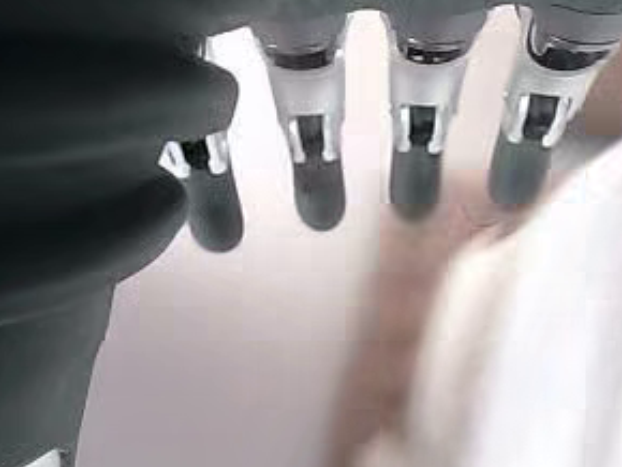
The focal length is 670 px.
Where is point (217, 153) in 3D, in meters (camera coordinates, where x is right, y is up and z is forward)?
(-0.021, 0.018, 0.162)

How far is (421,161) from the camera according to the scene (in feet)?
0.58

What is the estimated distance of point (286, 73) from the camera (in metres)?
0.15

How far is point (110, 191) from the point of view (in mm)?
65

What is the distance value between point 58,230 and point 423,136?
4.82 inches

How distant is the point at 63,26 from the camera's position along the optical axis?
0.180ft

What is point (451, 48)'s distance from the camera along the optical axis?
0.15 m

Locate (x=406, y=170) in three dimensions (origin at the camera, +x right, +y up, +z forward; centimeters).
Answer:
(2.6, 1.6, 18.3)

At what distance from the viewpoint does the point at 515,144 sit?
16.2 centimetres

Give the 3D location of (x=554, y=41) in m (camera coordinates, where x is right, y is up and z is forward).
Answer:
(0.044, 0.034, 0.127)

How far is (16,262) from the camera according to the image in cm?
5.8

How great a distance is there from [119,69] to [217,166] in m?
0.10

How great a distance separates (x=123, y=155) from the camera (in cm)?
6.5

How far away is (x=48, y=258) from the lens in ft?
0.20
